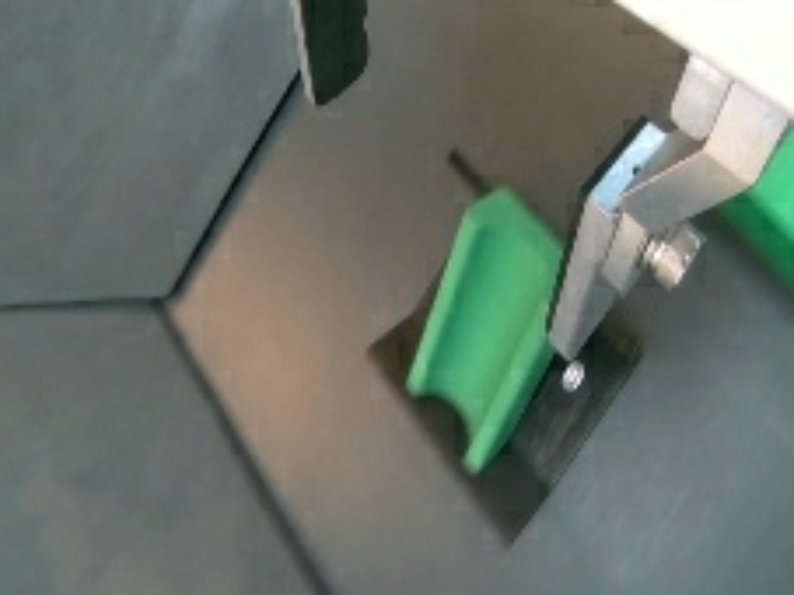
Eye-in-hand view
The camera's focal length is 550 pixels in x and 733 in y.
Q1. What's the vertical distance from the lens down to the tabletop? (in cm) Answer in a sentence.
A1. The camera is 33.8cm above the tabletop.

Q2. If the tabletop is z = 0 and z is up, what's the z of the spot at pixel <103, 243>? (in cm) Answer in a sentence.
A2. The spot at pixel <103, 243> is 4.4cm above the tabletop.

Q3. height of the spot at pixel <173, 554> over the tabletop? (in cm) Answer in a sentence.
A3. Relative to the tabletop, the height of the spot at pixel <173, 554> is 5.2cm.

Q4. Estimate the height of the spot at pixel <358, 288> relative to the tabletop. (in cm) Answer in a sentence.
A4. Relative to the tabletop, the height of the spot at pixel <358, 288> is 0.0cm.

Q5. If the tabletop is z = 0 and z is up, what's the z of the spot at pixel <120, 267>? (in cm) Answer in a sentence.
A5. Measured up from the tabletop, the spot at pixel <120, 267> is at 3.2cm.

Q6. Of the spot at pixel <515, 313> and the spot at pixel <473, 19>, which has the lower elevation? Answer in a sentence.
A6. Of the spot at pixel <515, 313> and the spot at pixel <473, 19>, the spot at pixel <473, 19> is lower.

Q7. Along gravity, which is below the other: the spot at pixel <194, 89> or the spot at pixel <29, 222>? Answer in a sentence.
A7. The one that's lower is the spot at pixel <194, 89>.

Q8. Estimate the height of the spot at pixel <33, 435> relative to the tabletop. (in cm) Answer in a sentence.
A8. Relative to the tabletop, the height of the spot at pixel <33, 435> is 8.0cm.

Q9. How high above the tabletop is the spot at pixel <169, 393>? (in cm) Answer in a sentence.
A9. Measured up from the tabletop, the spot at pixel <169, 393> is at 2.0cm.

